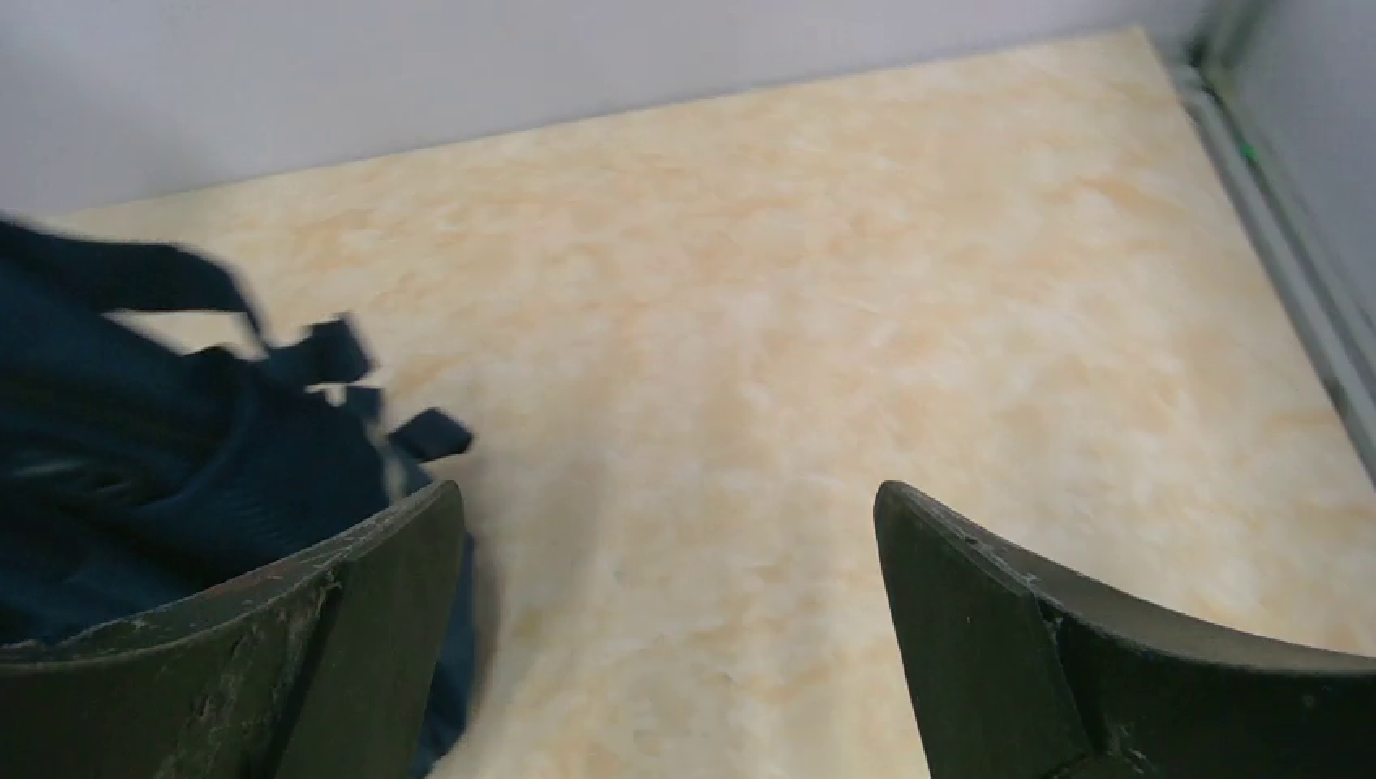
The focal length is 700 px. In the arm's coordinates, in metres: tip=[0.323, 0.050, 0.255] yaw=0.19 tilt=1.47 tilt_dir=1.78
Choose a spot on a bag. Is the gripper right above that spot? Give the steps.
Bag: pixel (189, 466)
Where the gripper would land: (782, 707)
Offset right in the picture: about -0.155 m
Offset up in the picture: about 0.034 m
Picture right, in the arm's axes = (cos(yaw), sin(yaw)) = (cos(0.19), sin(0.19)) = (0.982, 0.189)
Picture up, in the arm's axes = (-sin(yaw), cos(yaw)) = (-0.189, 0.982)
Move = offset right * picture right + offset up * picture up = -0.155 * (0.982, 0.189) + 0.034 * (-0.189, 0.982) = (-0.159, 0.004) m
Target = tip + move = (0.323, 0.050) + (-0.159, 0.004) = (0.164, 0.054) m
Distance to move = sqrt((-0.159)^2 + 0.004^2) = 0.159 m
Lined up (within 0.02 m)? 0.159 >= 0.02, so no
